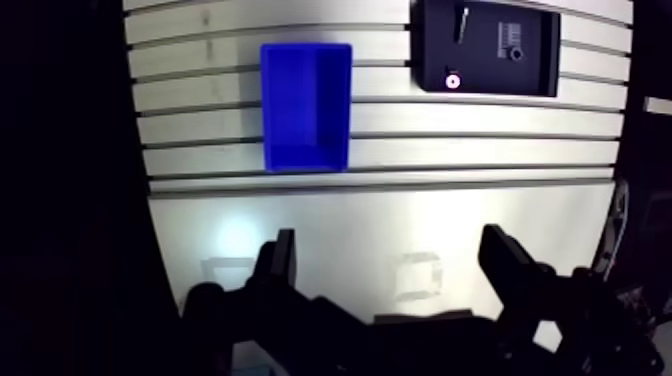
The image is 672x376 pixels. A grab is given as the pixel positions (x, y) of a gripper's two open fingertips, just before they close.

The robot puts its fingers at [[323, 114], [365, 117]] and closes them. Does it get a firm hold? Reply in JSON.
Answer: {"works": true}

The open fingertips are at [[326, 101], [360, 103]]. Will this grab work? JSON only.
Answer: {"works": true}

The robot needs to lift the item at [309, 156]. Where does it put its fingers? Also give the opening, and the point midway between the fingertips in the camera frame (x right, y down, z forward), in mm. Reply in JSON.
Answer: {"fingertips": [[324, 98], [362, 106]], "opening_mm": 48, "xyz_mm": [27, -110, 465]}

